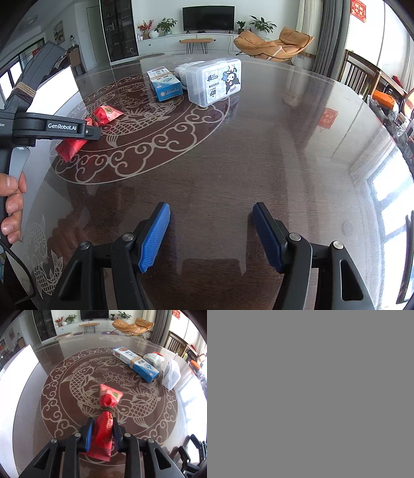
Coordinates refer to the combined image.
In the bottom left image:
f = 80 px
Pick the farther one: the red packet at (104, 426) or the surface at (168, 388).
surface at (168, 388)

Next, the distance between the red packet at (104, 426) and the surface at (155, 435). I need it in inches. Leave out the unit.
4.1

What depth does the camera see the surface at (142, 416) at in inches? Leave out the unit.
5.2

